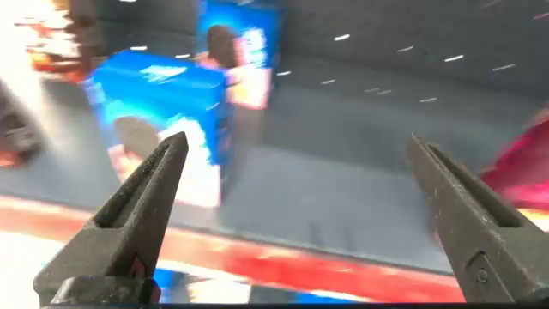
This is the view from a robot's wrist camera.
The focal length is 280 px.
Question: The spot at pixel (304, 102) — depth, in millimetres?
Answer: around 424 mm

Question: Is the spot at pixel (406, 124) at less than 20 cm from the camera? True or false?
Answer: false

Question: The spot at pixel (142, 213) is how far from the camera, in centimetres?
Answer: around 8 cm

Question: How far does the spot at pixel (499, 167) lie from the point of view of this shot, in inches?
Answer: around 9 in

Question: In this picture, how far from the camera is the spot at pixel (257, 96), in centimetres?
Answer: around 39 cm

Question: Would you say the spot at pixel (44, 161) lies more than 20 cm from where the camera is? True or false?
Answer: true

